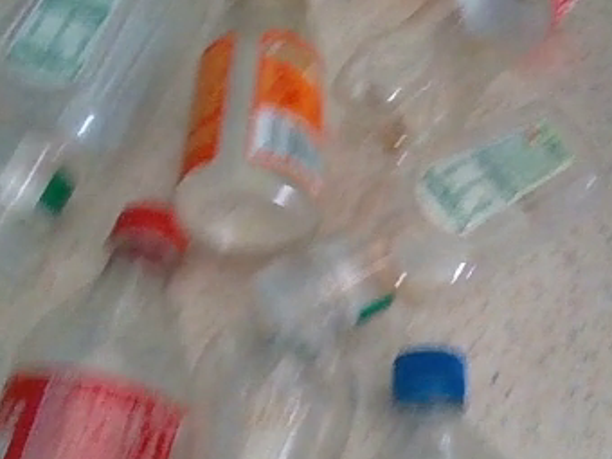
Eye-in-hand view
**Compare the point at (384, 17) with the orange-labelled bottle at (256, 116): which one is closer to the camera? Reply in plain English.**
Between the point at (384, 17) and the orange-labelled bottle at (256, 116), the one that comes first in depth is the orange-labelled bottle at (256, 116).

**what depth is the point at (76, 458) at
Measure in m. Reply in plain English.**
The distance from the camera to the point at (76, 458) is 0.227 meters.

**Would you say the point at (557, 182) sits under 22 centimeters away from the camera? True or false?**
false

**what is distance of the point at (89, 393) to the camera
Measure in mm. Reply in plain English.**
In camera coordinates, the point at (89, 393) has a depth of 238 millimeters.

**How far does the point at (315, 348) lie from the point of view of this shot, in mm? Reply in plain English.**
The depth of the point at (315, 348) is 275 millimeters.

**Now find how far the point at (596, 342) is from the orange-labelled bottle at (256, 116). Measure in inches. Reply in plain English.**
A straight line from the orange-labelled bottle at (256, 116) to the point at (596, 342) would be 7.6 inches long.

